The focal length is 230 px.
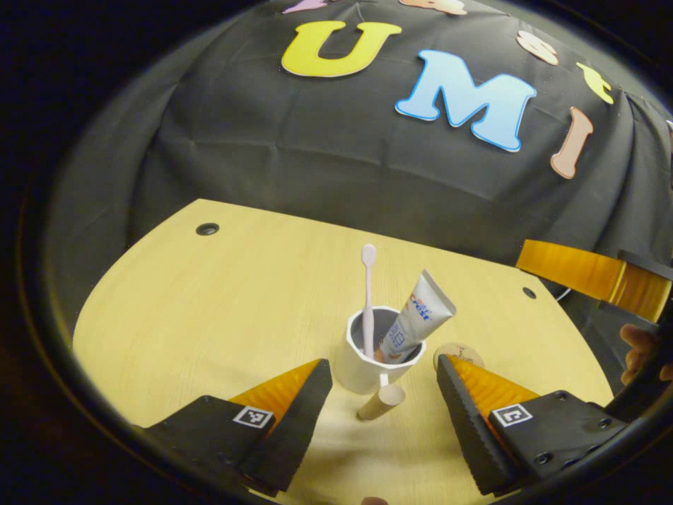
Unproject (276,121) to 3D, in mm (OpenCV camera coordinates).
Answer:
(-214, -465, 589)

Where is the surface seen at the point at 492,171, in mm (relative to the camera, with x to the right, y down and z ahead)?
(483, -306, 555)

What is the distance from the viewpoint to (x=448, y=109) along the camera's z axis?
49.1 cm

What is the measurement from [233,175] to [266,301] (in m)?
0.601

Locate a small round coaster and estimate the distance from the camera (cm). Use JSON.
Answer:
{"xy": [459, 351], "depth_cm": 29.5}

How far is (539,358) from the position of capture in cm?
27.4

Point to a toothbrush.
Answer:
(368,288)

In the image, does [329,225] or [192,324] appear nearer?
[192,324]

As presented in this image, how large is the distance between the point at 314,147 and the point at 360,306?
21.40 inches

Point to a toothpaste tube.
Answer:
[416,320]

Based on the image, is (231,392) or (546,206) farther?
(546,206)

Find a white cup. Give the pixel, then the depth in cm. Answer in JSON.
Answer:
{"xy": [368, 366], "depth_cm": 18.7}

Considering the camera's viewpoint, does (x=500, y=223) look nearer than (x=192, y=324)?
No

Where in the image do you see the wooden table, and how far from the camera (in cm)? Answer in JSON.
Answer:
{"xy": [223, 310], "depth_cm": 31.3}

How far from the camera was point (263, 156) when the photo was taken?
0.659 m

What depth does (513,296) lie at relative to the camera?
18.34 inches

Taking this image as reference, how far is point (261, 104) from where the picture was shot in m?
0.557

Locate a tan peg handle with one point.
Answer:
[380, 402]

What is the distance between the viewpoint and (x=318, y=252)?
1.659 ft

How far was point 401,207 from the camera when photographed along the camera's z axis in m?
0.685

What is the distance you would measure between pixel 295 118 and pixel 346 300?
2.022ft

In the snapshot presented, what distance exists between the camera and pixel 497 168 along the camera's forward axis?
545mm

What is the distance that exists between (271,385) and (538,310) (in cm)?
67.7
